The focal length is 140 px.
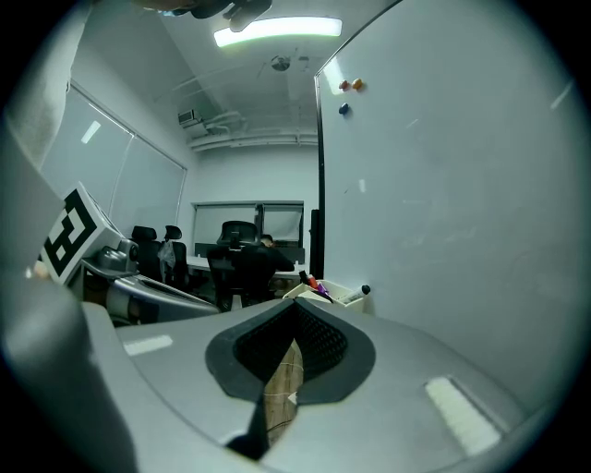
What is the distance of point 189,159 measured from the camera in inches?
82.16

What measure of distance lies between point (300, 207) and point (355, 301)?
7.617ft

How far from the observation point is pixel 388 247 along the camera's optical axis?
180mm

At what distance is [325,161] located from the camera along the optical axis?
328 mm

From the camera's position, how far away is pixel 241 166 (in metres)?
2.341

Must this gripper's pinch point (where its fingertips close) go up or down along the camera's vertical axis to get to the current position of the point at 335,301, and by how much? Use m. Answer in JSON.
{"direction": "down", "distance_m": 0.054}

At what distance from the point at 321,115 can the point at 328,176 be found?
0.721ft

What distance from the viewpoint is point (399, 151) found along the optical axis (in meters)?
0.162

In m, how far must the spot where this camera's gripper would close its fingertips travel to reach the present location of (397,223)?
0.173

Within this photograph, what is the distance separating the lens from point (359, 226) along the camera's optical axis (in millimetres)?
230

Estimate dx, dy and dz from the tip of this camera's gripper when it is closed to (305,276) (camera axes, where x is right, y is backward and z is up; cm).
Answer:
(2.4, -17.1, -4.2)

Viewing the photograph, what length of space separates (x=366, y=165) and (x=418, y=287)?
0.208m

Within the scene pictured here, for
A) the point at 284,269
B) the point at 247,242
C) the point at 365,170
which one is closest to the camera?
the point at 365,170

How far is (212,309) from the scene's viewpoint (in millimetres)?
116

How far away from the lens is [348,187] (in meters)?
0.258

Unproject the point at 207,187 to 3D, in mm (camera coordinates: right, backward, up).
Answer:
(-1702, -2314, 807)

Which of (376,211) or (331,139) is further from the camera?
(331,139)

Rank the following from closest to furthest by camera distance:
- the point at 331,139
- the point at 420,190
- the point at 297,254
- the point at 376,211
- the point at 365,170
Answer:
the point at 420,190, the point at 376,211, the point at 365,170, the point at 331,139, the point at 297,254

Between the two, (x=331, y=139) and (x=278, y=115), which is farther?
(x=278, y=115)

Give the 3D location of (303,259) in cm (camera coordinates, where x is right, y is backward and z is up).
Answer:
(9.7, -208.3, -43.7)

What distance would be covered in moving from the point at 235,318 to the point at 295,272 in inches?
61.81

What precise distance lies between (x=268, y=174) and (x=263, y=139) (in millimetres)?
599

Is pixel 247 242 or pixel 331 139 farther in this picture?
pixel 247 242

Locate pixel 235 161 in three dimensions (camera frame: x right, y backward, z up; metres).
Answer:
(-1.175, -2.352, 1.315)

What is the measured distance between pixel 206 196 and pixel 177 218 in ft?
2.159

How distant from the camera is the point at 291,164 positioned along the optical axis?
2.328 meters

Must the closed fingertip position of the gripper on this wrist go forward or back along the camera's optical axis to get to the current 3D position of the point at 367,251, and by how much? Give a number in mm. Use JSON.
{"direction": "forward", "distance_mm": 106}
